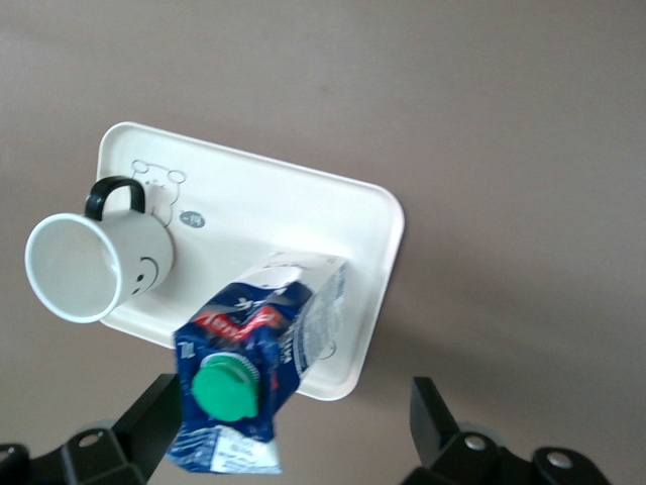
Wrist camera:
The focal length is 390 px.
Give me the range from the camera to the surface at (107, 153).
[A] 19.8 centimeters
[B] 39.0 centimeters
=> [B] 39.0 centimeters
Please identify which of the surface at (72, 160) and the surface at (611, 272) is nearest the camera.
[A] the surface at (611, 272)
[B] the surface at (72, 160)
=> [A] the surface at (611, 272)
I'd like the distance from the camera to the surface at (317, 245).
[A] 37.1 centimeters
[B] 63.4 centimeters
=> [A] 37.1 centimeters
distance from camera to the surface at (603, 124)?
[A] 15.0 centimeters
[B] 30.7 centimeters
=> [B] 30.7 centimeters
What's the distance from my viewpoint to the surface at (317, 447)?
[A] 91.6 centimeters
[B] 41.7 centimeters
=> [B] 41.7 centimeters
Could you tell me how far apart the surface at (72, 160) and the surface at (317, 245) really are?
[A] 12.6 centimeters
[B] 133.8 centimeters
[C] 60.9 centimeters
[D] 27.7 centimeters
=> [D] 27.7 centimeters
